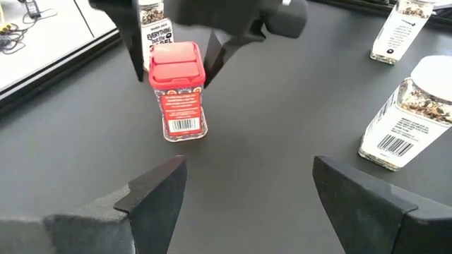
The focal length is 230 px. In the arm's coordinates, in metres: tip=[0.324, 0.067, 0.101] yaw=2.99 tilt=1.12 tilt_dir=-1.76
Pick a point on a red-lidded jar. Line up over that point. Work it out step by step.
Red-lidded jar: pixel (176, 73)
Going straight down, the gripper lands at: (231, 242)
Offset right in the picture ≈ -0.052 m
Offset up in the picture ≈ 0.106 m
Picture right, in the arm's axes = (cos(yaw), sin(yaw)) = (cos(2.99), sin(2.99)) = (-0.989, 0.151)
Picture up, in the arm's axes = (-sin(yaw), cos(yaw)) = (-0.151, -0.989)
Move = offset right * picture right + offset up * picture up = -0.052 * (-0.989, 0.151) + 0.106 * (-0.151, -0.989) = (0.035, -0.113) m
Goal = tip + move = (0.324, 0.067) + (0.035, -0.113) = (0.359, -0.046) m
Length of the move = sqrt(0.035^2 + (-0.113)^2) = 0.118 m
Lined up to begin with (within 0.02 m)? 0.118 >= 0.02, so no
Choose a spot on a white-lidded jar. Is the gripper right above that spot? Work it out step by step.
White-lidded jar: pixel (412, 11)
Going straight down, the gripper lands at: (231, 242)
Offset right in the picture ≈ 0.246 m
Offset up in the picture ≈ 0.273 m
Picture right, in the arm's axes = (cos(yaw), sin(yaw)) = (cos(2.99), sin(2.99)) = (-0.989, 0.151)
Picture up, in the arm's axes = (-sin(yaw), cos(yaw)) = (-0.151, -0.989)
Move = offset right * picture right + offset up * picture up = 0.246 * (-0.989, 0.151) + 0.273 * (-0.151, -0.989) = (-0.285, -0.233) m
Goal = tip + move = (0.324, 0.067) + (-0.285, -0.233) = (0.039, -0.166) m
Length of the move = sqrt((-0.285)^2 + (-0.233)^2) = 0.368 m
Lined up (within 0.02 m)? 0.368 >= 0.02, so no
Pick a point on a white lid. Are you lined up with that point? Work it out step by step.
White lid: pixel (432, 71)
Going straight down, the gripper lands at: (231, 242)
Offset right in the picture ≈ 0.150 m
Offset up in the picture ≈ 0.095 m
Picture right, in the arm's axes = (cos(yaw), sin(yaw)) = (cos(2.99), sin(2.99)) = (-0.989, 0.151)
Picture up, in the arm's axes = (-sin(yaw), cos(yaw)) = (-0.151, -0.989)
Move = offset right * picture right + offset up * picture up = 0.150 * (-0.989, 0.151) + 0.095 * (-0.151, -0.989) = (-0.163, -0.071) m
Goal = tip + move = (0.324, 0.067) + (-0.163, -0.071) = (0.161, -0.004) m
Length of the move = sqrt((-0.163)^2 + (-0.071)^2) = 0.178 m
Lined up (within 0.02 m)? 0.178 >= 0.02, so no
